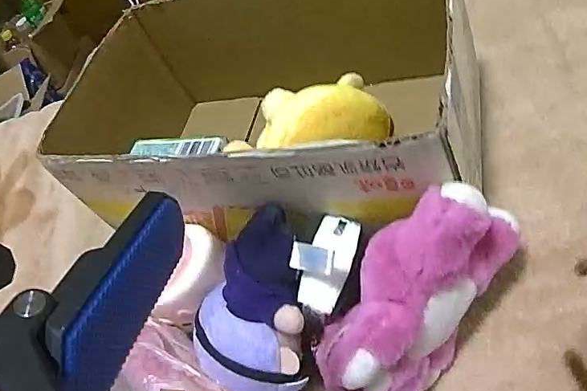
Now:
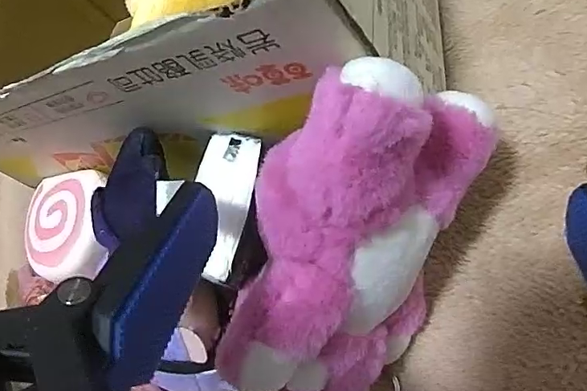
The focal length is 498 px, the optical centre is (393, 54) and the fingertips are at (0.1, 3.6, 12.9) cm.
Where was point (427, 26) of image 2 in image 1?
[477, 158]
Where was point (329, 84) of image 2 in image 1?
[433, 195]
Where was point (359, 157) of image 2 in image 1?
[448, 239]
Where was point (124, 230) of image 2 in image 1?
[259, 274]
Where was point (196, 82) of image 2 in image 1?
[335, 180]
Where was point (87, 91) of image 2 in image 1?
[246, 172]
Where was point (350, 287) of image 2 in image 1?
[422, 322]
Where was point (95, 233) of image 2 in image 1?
[226, 273]
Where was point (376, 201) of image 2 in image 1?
[450, 268]
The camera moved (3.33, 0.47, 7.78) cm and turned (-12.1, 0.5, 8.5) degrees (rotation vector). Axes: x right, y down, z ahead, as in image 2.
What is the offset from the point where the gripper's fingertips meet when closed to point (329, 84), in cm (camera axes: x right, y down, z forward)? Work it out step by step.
In image 1: (433, 195)
Lens distortion: small
Without the rotation = (433, 195) rotated by (12.1, -0.5, -8.5) degrees = (439, 80)
Parallax in x = 439 − 329 = 110 px
Pixels from centre = 439 − 393 = 46 px
Depth = (focal length × move right − pixels from centre × move ahead) / parallax = (498 × 3.33 − 46 × 7.78) / 110 = (1658.34 − 357.88) / 110 = 1300.46 / 110 = 11.8 cm
Right of the camera = (x − centre x) × depth / focal length = (329 − 393) × 11.8 / 498 = -1.5 cm
Down from the camera = (y − centre y) × depth / focal length = (84 − 54) × 11.8 / 498 = 0.7 cm
From the fingertips = (right, down, depth) − fingertips = (-1.5, 0.7, 11.8) − (0.1, 3.6, 12.9) = (-1.6, -2.9, -1.1) cm
Between the fingers? no
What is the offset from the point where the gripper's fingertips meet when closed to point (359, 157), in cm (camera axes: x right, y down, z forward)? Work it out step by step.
In image 1: (448, 239)
Lens distortion: small
Without the rotation = (448, 239) rotated by (12.1, -0.5, -8.5) degrees = (459, 118)
Parallax in x = 459 − 359 = 100 px
Pixels from centre = 459 − 393 = 66 px
Depth = (focal length × move right − pixels from centre × move ahead) / parallax = (498 × 3.33 − 66 × 7.78) / 100 = (1658.34 − 513.48) / 100 = 1144.86 / 100 = 11.4 cm
Right of the camera = (x − centre x) × depth / focal length = (359 − 393) × 11.4 / 498 = -0.8 cm
Down from the camera = (y − centre y) × depth / focal length = (157 − 54) × 11.4 / 498 = 2.4 cm
From the fingertips = (right, down, depth) − fingertips = (-0.8, 2.4, 11.4) − (0.1, 3.6, 12.9) = (-0.9, -1.2, -1.5) cm
Between the fingers? maybe
